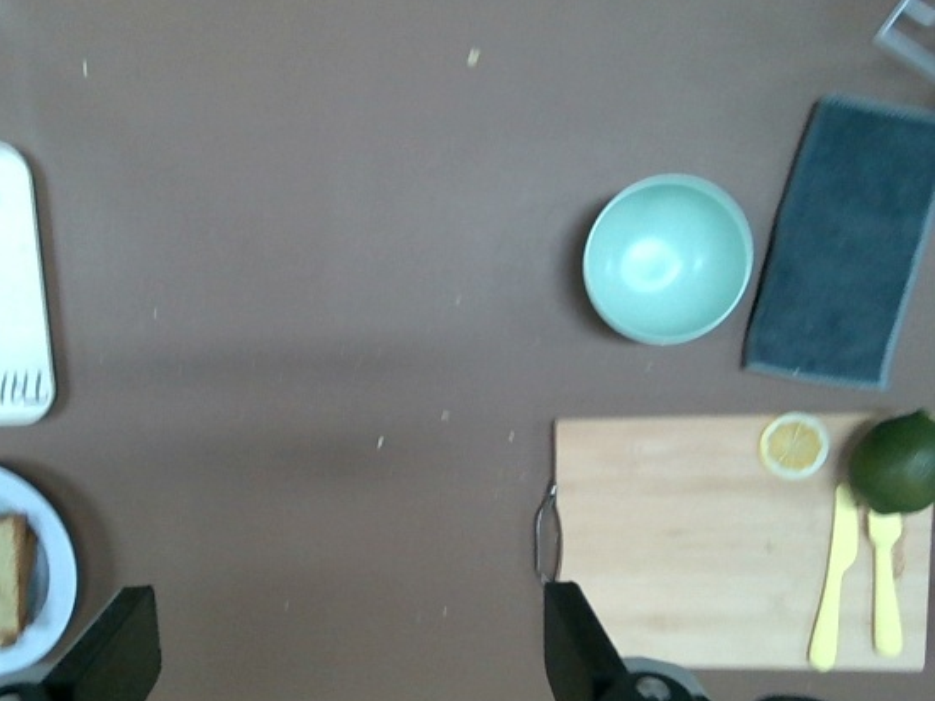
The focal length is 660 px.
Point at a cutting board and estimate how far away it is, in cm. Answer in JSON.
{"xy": [694, 552], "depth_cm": 59.9}
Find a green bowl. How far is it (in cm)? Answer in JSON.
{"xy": [669, 250], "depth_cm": 57.1}
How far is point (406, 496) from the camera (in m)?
0.63
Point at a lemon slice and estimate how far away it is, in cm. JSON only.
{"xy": [793, 447], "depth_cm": 57.9}
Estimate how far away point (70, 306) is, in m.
0.64
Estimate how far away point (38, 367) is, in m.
0.64
